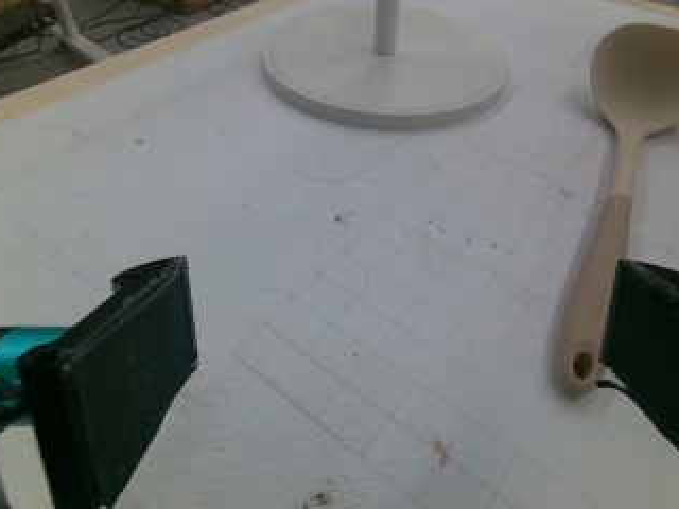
the depth at the spot at (576, 387)? No need to be exact.
Looks like 19 cm.
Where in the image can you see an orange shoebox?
I can't find the orange shoebox in this picture.
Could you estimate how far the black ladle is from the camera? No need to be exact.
I can't find the black ladle in this picture.
Can you see the ladle?
Yes
